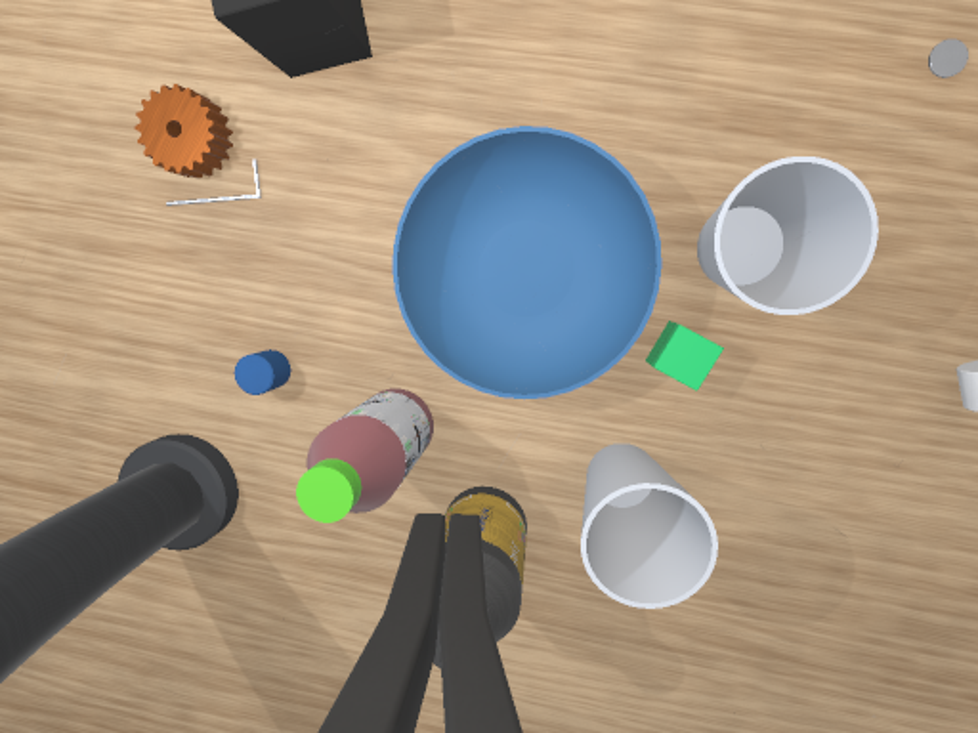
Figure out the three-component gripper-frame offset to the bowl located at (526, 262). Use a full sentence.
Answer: My fingers reach the bowl once I move 3.4 cm to the right, 0.8 cm up and 27.8 cm forward.
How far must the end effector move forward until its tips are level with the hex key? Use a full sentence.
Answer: Only counting the approach direction, the hex key is forward of the fingertip plane by 31.1 cm.
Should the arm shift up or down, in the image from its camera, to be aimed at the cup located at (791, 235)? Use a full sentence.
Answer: For pointing at the cup located at (791, 235), the required shift in the wrist image is up.
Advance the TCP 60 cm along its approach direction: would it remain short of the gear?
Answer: nope
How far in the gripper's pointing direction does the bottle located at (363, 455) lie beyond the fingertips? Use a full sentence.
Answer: In the pointing direction, the distance still to close between the jaws and the bottle located at (363, 455) is 15.7 cm.
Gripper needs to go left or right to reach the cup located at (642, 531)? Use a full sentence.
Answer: With respect to the fingers, the cup located at (642, 531) is located on the right.
